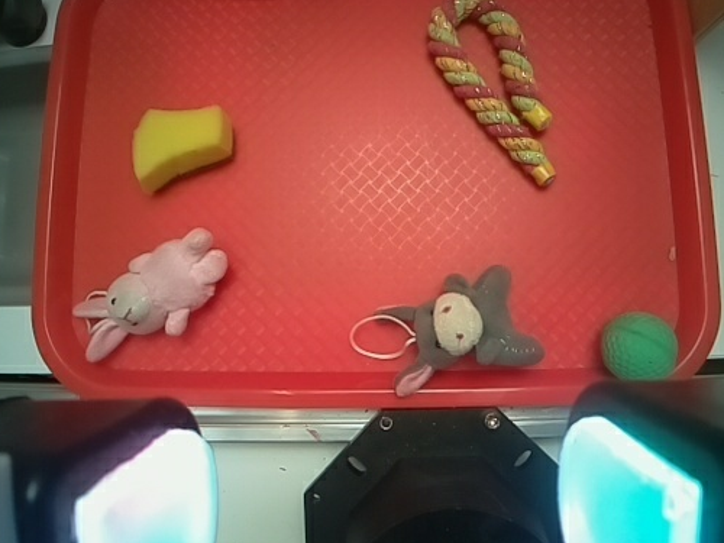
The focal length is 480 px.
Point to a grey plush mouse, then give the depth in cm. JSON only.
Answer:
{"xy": [461, 323], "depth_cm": 27.3}

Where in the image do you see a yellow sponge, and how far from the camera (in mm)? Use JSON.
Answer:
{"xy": [180, 146], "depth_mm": 303}

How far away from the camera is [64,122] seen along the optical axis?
0.320 metres

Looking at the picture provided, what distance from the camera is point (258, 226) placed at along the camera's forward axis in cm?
31.7

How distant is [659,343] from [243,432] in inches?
10.32

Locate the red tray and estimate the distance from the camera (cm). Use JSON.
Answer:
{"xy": [367, 193], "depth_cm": 31.7}

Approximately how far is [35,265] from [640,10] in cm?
45.4

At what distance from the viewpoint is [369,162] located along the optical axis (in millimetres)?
319

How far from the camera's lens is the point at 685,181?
11.81 inches

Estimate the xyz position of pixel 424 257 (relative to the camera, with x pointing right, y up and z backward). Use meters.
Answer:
(0.041, 0.009, -0.313)

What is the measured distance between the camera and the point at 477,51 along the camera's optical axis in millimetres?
318

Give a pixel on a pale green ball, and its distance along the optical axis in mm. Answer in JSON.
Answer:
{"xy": [640, 345], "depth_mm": 274}

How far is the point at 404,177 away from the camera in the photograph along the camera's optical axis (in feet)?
1.040

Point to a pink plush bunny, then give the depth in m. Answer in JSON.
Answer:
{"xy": [152, 293], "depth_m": 0.295}

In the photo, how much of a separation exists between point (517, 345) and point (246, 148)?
0.708ft

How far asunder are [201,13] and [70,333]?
239 millimetres

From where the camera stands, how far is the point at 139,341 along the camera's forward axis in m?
0.312

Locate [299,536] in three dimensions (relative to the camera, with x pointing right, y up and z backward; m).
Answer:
(-0.041, -0.170, -0.306)

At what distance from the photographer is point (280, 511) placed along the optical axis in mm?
310

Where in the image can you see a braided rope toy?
[480,93]
